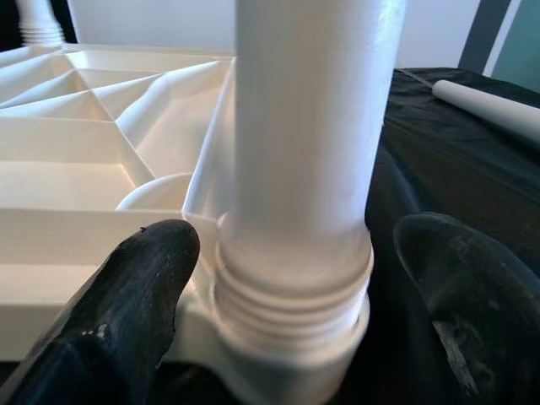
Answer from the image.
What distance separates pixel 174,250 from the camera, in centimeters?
7.9 centimetres
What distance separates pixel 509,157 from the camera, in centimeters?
36.5 centimetres
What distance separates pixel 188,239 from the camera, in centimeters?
8.5 centimetres
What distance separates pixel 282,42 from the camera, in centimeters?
6.7 centimetres
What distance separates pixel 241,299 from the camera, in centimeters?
9.1 centimetres
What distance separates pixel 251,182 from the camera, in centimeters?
8.3 centimetres
